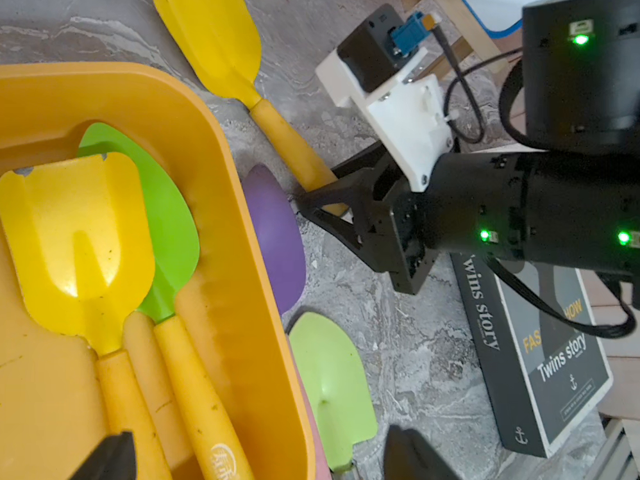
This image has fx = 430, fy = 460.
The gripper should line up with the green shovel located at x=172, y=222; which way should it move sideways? left
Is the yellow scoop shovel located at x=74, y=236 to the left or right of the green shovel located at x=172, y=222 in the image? left
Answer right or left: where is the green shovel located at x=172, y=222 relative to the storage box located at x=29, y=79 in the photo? right
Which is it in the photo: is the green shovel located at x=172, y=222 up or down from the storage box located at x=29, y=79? down
